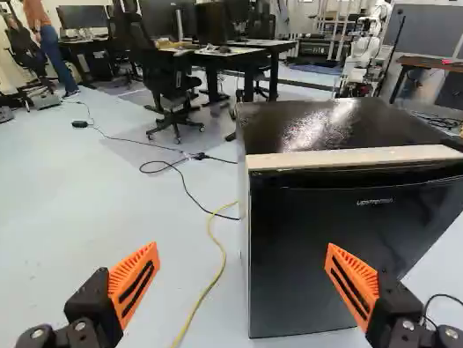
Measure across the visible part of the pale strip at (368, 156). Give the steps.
Physical size ≈ 41.1 cm
Opposite edges: (247, 163), (457, 151)
Apparent size = √((457 - 247)² + (163 - 151)²) = 210 px
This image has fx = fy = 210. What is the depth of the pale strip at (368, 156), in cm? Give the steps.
Distance from the camera = focal length · physical size / apparent size = 210 · 41.1 / 210 = 41.1 cm
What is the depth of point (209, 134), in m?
2.322
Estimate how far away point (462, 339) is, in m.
0.094
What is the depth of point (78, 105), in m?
3.454
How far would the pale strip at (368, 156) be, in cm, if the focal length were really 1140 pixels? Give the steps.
Distance from the camera = focal length · physical size / apparent size = 1140 · 41.1 / 210 = 223.1 cm
